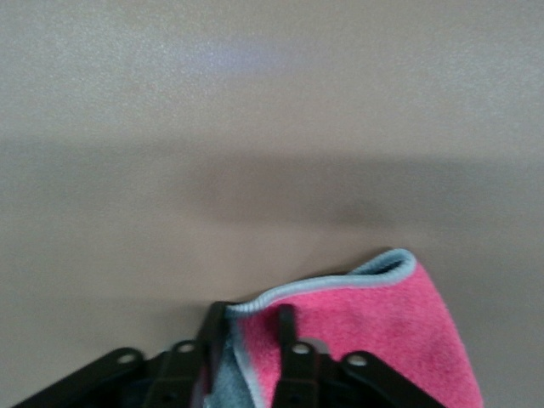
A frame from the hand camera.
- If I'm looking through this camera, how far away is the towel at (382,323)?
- 142 millimetres.
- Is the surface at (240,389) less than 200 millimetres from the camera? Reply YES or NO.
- YES.
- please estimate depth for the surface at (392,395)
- 93 millimetres.
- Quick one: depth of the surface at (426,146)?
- 138 millimetres.
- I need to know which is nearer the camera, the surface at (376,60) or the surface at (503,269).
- The surface at (376,60).
